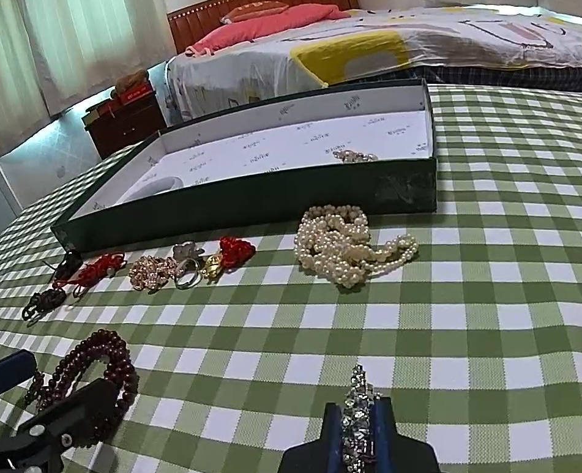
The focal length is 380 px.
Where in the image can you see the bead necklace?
(93,367)

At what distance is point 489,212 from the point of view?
19.7 centimetres

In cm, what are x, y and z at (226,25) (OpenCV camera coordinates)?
(-45.4, -135.2, 208.6)

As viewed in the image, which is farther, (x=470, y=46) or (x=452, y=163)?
(x=470, y=46)

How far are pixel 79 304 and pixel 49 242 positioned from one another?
210 mm

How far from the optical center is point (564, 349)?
4.45 inches

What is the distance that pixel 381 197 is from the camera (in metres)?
0.211

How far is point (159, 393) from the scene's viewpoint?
15.5 centimetres

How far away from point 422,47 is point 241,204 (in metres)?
0.598

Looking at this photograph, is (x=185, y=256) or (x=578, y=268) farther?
(x=185, y=256)

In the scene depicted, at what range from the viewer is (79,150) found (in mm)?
2299

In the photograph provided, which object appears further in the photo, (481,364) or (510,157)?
(510,157)

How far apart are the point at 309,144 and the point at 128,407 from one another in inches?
10.57

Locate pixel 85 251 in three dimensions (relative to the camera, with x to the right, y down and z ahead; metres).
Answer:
(-0.191, 0.003, 0.312)

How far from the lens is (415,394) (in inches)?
4.70

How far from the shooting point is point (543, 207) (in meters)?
0.190

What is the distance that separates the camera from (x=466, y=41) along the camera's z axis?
2.193 feet

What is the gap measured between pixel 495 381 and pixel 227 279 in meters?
0.147
